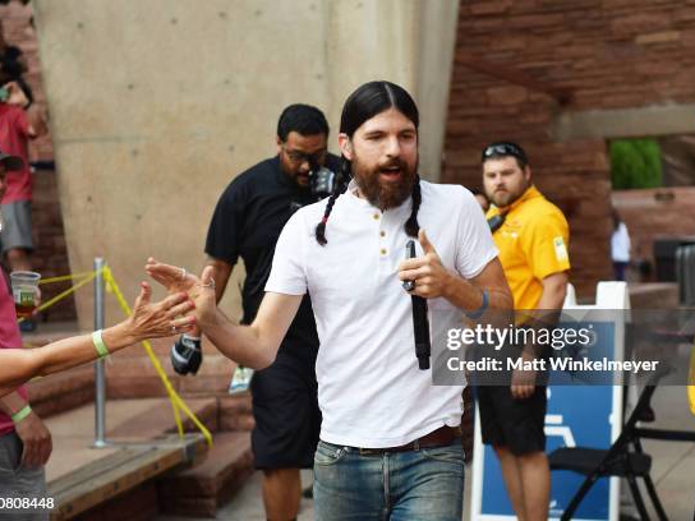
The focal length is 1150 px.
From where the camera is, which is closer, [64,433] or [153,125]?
[64,433]

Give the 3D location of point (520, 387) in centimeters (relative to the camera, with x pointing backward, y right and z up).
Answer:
(-523, 79, -58)

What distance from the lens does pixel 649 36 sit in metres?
12.4

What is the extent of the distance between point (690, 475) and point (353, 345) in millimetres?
4659

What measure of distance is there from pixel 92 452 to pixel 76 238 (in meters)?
2.40

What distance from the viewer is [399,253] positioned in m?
3.09

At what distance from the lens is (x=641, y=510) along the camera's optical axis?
550 centimetres

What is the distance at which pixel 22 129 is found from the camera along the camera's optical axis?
8271 millimetres

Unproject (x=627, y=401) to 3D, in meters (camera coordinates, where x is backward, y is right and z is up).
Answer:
(-6.42, 1.57, -0.79)

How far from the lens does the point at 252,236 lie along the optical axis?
16.8ft

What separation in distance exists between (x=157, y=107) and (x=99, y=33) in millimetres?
665

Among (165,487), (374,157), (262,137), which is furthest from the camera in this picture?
(262,137)

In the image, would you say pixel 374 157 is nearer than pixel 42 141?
Yes

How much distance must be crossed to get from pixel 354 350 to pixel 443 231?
1.33 ft

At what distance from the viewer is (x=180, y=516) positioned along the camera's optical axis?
21.0 ft

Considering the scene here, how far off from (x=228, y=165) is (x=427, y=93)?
1.44m

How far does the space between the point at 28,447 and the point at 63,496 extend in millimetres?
1494

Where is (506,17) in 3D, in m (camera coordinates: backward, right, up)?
(-12.48, 1.73, 2.64)

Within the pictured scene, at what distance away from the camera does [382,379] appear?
305cm

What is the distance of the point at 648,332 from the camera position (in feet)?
19.0

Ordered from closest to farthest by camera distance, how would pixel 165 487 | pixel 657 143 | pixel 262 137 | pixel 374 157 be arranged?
pixel 374 157 < pixel 165 487 < pixel 262 137 < pixel 657 143

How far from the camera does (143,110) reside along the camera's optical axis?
7975mm

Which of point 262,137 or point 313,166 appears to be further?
point 262,137
